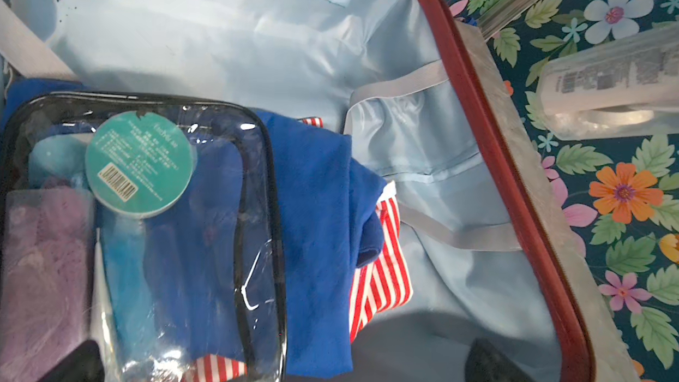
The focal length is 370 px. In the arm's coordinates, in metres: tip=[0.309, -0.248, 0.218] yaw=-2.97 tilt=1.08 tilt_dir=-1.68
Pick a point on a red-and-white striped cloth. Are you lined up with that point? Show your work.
Red-and-white striped cloth: pixel (380, 292)
Spot straight below the gripper: (171, 380)
Error right in the picture ≈ 0.160 m
Error up in the picture ≈ 0.058 m
Picture right, in the arm's axes = (cos(yaw), sin(yaw)) = (cos(-2.97), sin(-2.97)) = (-0.985, -0.171)
Picture up, in the arm's axes = (-sin(yaw), cos(yaw)) = (0.171, -0.985)
Move = error right × picture right + error up × picture up = 0.160 × (-0.985, -0.171) + 0.058 × (0.171, -0.985) = (-0.148, -0.084) m
Goal = tip + move = (0.309, -0.248) + (-0.148, -0.084) = (0.161, -0.332) m
Length of the move = √((-0.148)² + (-0.084)²) = 0.170 m
Lined up (within 0.02 m)? 0.170 ≥ 0.02, so no
